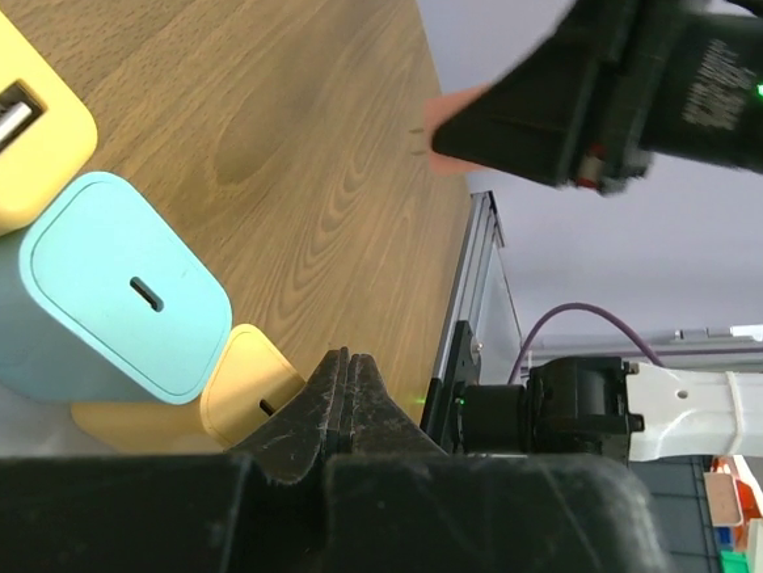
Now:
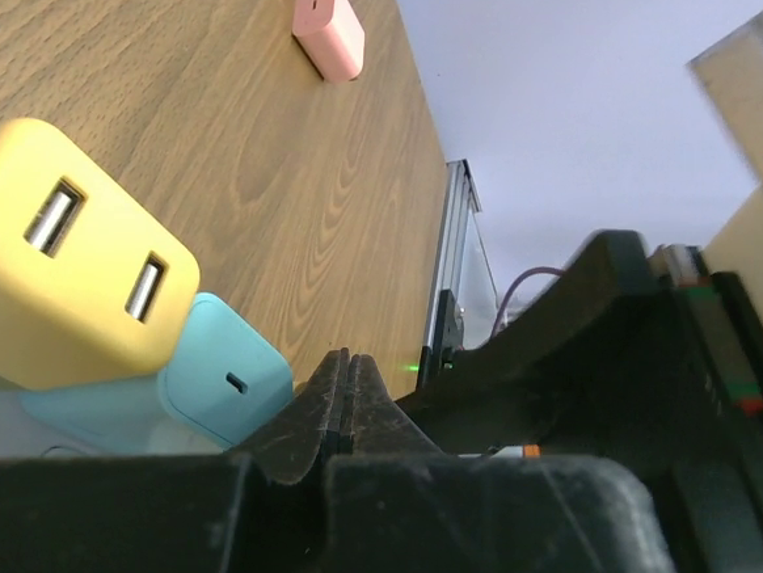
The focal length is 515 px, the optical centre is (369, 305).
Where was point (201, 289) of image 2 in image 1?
hidden
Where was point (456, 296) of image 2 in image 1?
[474, 330]
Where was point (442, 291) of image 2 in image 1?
[458, 322]
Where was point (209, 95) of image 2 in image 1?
[189, 62]
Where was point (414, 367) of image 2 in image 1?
[421, 400]
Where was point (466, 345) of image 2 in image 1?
[481, 382]
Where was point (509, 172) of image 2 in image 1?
[536, 205]
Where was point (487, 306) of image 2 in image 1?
[508, 345]
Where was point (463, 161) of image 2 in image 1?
[489, 193]
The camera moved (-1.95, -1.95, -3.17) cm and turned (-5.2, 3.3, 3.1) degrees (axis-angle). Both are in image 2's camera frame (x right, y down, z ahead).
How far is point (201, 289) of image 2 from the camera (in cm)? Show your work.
In image 1: hidden, so can't triangulate
Estimated depth ~ 20.7 cm
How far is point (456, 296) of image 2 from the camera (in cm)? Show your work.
In image 1: (474, 330)
Lens distortion: small
Corrected for the turn = (474, 330) rotated by (5.2, -3.3, -3.1) degrees = (443, 278)
Shift in y = 278 - 296 = -18 px
Pixels from centre = 278 - 305 = -27 px
Depth = (focal length * move down - pixels from centre * move ahead) / shift = (515 * (-1.95) - (-27) * (-3.17)) / (-18) = (-1004.25 - 85.59) / (-18) = -1089.84 / (-18) = 60.5 cm
